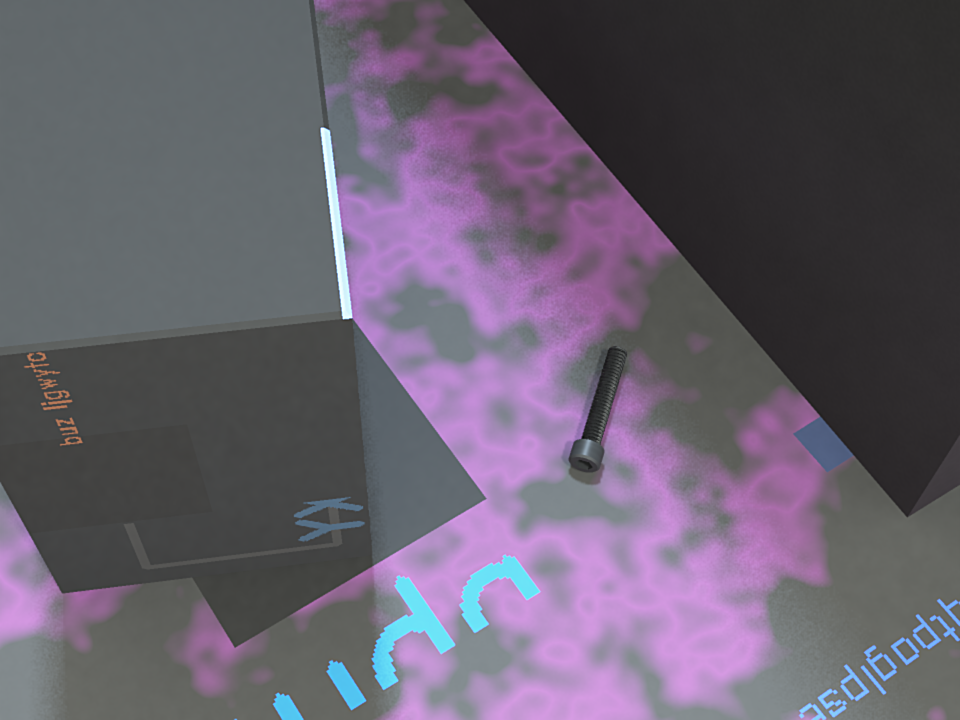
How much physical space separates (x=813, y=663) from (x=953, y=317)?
0.07 metres

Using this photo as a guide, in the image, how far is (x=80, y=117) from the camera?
213 millimetres

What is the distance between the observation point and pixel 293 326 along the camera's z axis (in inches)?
7.72

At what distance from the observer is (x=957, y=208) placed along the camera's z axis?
217 mm

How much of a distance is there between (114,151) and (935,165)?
123 mm

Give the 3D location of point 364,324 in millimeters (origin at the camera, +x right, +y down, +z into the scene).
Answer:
(-23, -7, 290)

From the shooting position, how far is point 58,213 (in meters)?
0.20

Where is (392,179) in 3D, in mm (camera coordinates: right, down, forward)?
(-19, -39, 311)

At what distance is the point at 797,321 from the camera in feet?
0.90

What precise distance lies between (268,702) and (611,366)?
0.299 ft

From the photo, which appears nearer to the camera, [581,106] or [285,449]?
[285,449]

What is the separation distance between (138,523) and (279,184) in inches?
2.64

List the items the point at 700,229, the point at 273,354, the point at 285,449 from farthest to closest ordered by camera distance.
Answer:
the point at 700,229 > the point at 285,449 > the point at 273,354

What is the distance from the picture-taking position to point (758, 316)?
28.5 centimetres

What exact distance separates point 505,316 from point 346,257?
0.04m

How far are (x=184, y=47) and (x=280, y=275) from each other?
0.152 ft

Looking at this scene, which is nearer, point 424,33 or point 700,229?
point 700,229

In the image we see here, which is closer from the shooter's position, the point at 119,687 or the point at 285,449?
the point at 285,449

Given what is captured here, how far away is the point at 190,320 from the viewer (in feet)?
0.64

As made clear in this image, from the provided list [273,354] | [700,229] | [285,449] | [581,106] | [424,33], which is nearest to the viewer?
[273,354]

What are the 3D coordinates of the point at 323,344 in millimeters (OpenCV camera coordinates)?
(-22, -2, 201)

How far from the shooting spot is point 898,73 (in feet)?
0.71

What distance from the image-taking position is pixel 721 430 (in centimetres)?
28.0
